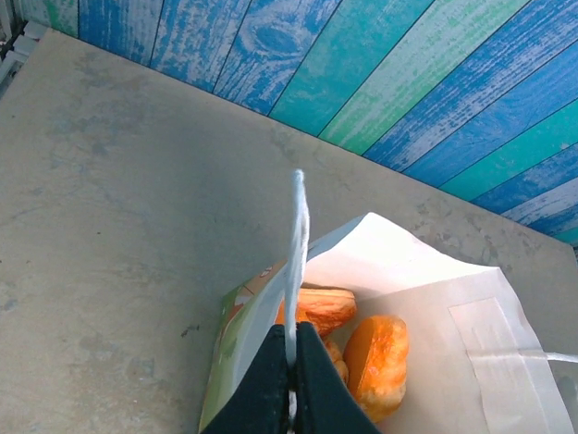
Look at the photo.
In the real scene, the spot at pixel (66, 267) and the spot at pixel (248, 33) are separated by 35.4 cm, point to point.
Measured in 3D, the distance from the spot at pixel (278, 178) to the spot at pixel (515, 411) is 38.4 cm.
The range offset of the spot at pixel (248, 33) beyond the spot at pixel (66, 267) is 11.2 cm.
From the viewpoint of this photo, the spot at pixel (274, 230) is 48.7 cm away.
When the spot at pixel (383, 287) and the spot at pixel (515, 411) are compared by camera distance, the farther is the spot at pixel (383, 287).
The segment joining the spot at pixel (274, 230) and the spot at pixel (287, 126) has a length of 18.8 cm.
